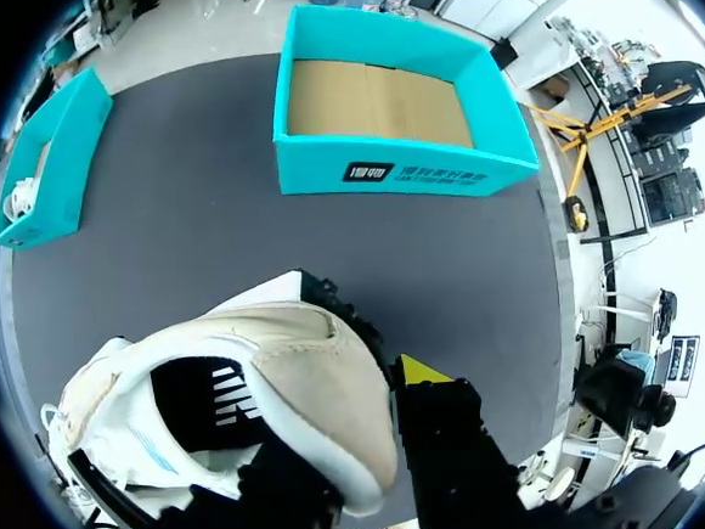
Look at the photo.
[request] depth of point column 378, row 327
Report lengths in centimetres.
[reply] 35.7 cm
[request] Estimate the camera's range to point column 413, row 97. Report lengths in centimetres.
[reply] 41.0 cm
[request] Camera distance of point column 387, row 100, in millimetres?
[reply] 396 mm
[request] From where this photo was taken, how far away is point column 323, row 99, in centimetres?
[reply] 37.0 cm
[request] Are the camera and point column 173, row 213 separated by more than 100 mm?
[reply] Yes
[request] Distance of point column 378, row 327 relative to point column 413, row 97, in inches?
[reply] 16.8 in
